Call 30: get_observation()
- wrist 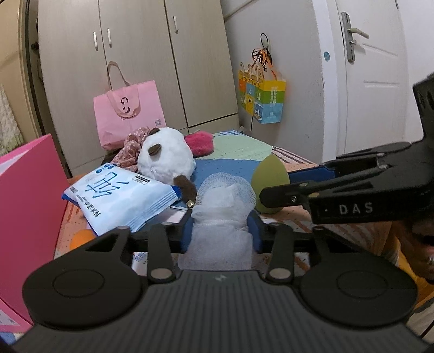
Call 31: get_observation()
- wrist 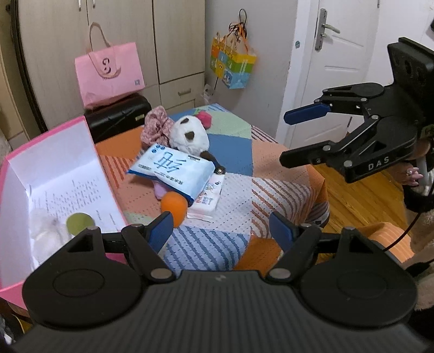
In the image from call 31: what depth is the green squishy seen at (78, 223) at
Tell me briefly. Approximately 24.3 cm.
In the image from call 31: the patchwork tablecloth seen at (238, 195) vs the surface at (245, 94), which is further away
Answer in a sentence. The farther one is the surface at (245, 94).
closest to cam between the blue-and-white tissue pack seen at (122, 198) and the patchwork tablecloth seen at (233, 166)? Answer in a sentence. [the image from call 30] The nearer one is the blue-and-white tissue pack.
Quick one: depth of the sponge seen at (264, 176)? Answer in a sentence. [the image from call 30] The sponge seen at (264, 176) sits about 18.6 cm away.
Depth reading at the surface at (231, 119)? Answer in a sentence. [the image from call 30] It's roughly 123.9 cm from the lens.
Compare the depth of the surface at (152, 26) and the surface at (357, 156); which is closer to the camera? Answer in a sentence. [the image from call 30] The surface at (357, 156) is closer.
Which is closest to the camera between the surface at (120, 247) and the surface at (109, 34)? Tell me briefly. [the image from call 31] The surface at (120, 247), by the look of it.
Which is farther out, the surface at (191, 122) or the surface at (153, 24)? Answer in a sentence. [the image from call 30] The surface at (191, 122), it's more distant.
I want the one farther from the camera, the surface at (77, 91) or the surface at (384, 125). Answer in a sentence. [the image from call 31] The surface at (77, 91) is further.
